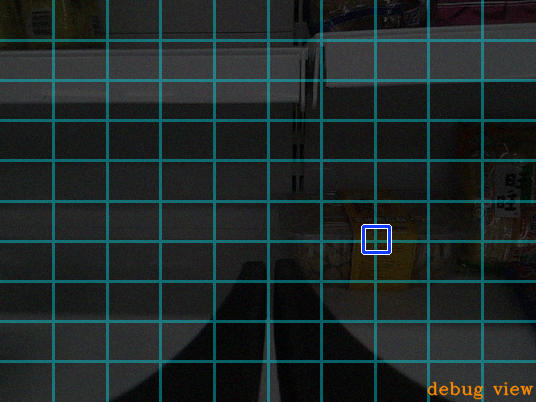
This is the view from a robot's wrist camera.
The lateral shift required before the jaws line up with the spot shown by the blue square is 12.8 centimetres to the right.
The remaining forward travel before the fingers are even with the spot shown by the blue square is 32.5 centimetres.
